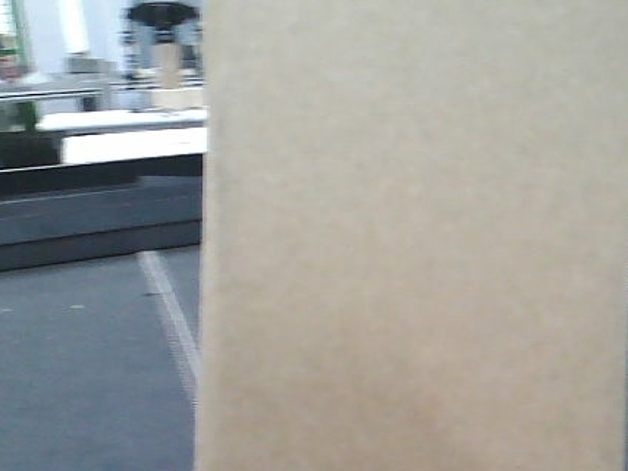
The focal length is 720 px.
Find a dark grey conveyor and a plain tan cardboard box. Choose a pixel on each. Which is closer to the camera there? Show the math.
Dark grey conveyor: at (52, 393), depth ≈ 70.0 cm
Plain tan cardboard box: at (421, 351), depth ≈ 8.0 cm
Depths: 8.0 < 70.0
Answer: plain tan cardboard box
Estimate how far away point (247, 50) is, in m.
0.079
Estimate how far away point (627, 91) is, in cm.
8.1
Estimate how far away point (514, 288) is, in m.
0.080
